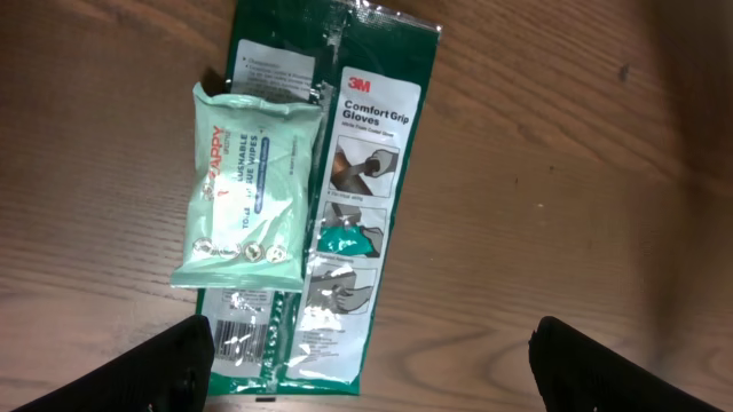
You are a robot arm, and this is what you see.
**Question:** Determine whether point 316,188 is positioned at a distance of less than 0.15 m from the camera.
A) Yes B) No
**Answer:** B

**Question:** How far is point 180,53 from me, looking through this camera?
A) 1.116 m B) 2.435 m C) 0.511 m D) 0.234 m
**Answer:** D

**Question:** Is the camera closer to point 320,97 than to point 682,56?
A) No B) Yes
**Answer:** B

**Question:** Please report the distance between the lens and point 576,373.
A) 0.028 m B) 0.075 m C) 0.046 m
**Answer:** B

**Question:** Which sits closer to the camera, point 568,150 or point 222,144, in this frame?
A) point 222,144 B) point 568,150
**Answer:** A

